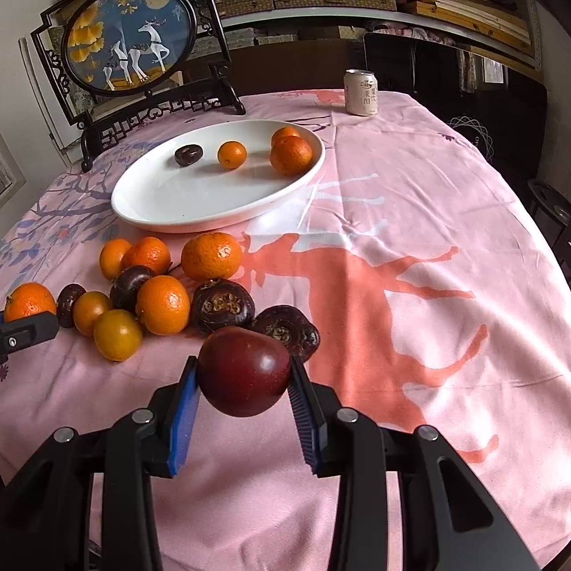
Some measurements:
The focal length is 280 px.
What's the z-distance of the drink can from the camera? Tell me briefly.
36.9 centimeters or so.
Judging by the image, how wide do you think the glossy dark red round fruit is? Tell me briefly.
About 3.7 centimeters, judging by the image.
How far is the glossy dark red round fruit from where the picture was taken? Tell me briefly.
Estimated at 9.9 centimeters.
